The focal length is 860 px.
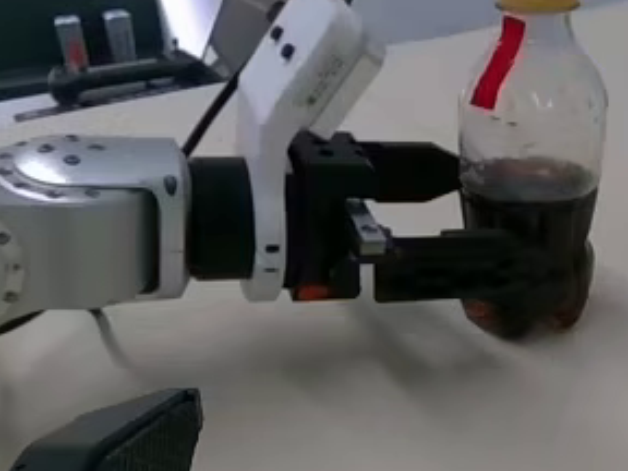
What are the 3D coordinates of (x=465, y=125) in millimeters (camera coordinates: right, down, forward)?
(61, -44, 346)

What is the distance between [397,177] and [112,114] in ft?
1.073

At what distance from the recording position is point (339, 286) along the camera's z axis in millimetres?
342

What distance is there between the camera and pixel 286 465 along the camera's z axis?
1.037ft

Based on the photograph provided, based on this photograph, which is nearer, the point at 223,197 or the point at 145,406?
the point at 145,406

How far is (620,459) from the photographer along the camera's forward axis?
0.297 m

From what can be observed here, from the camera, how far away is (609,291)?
392 mm

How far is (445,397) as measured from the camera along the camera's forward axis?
0.339 metres

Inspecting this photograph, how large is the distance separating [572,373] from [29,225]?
21.3 cm

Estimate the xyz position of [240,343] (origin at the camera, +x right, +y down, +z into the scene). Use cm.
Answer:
(-3.2, 4.9, 38.8)

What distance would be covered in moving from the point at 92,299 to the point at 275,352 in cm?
9.3

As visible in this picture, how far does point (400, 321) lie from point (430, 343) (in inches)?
0.85

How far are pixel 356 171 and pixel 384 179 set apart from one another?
0.170ft

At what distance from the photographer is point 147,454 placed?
0.084 metres

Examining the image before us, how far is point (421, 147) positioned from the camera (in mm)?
387

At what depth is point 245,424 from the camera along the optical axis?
0.339 m

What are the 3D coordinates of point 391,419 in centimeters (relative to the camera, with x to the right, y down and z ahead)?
(3.1, 7.2, 33.2)

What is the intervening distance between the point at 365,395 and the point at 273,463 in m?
0.050

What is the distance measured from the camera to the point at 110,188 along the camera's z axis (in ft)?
1.010

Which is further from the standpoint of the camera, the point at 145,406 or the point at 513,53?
the point at 513,53

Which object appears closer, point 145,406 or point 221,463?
point 145,406
